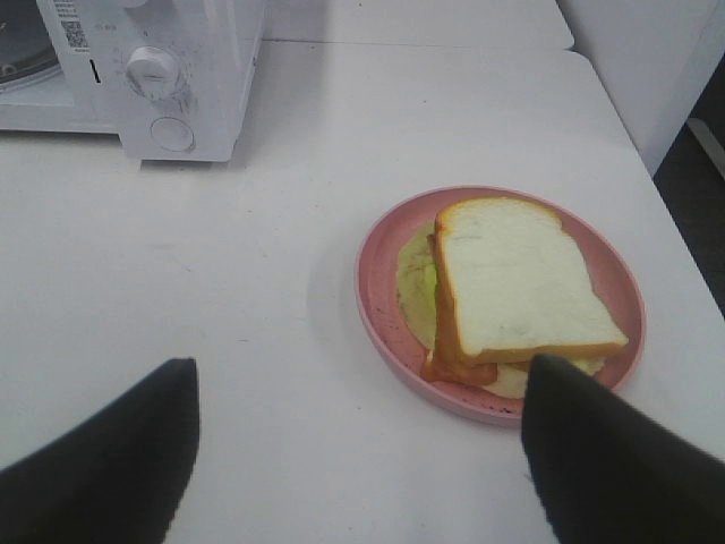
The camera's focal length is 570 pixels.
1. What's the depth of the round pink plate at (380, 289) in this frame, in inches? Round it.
17 in
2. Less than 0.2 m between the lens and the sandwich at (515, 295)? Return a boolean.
false
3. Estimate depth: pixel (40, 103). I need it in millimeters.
476 mm
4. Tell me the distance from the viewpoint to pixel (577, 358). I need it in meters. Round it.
0.37 m
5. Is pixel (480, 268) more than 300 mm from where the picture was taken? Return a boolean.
true
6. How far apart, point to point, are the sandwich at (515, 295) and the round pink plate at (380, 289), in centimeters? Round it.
10 cm
